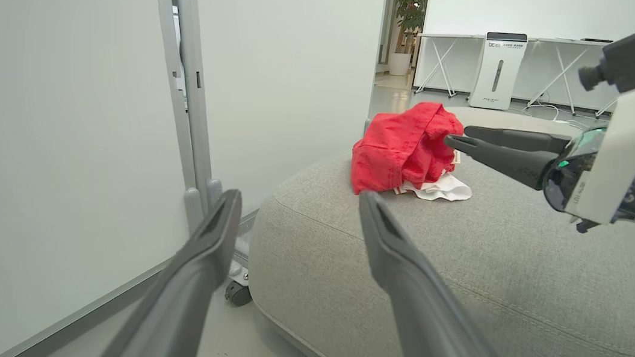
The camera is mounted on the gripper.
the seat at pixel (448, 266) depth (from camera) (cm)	35.1
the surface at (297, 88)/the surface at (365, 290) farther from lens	surface at (297, 88)
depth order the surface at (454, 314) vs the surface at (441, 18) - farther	surface at (441, 18)
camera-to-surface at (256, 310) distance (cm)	65.7
